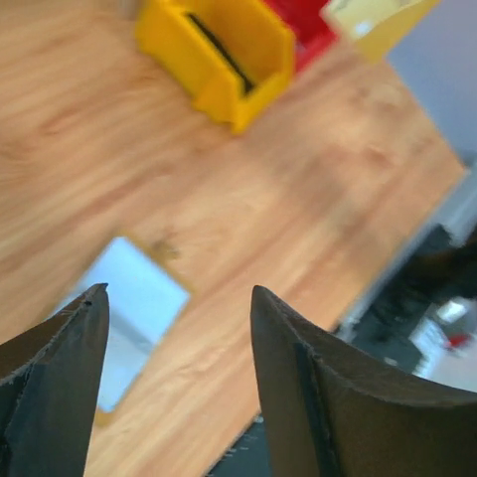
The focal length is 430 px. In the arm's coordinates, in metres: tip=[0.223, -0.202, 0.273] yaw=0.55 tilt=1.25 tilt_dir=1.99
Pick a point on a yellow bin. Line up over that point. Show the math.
Yellow bin: at (235, 88)
Spot straight below the gripper: (70, 351)
Gap right in the picture: about 0.134 m
Gap up in the picture: about 0.268 m
Picture right, in the arm's axes = (cos(yaw), sin(yaw)) = (cos(0.55), sin(0.55)) = (0.853, 0.523)
Picture up, in the arm's axes = (-sin(yaw), cos(yaw)) = (-0.523, 0.853)
Move = gap right * picture right + gap up * picture up = 0.134 * (0.853, 0.523) + 0.268 * (-0.523, 0.853) = (-0.026, 0.299) m
New position = tip + move = (0.223, -0.202) + (-0.026, 0.299) = (0.197, 0.097) m
Length of the move = sqrt((-0.026)^2 + 0.299^2) = 0.300 m
Lined up before moving (within 0.02 m)? 0.300 >= 0.02, so no
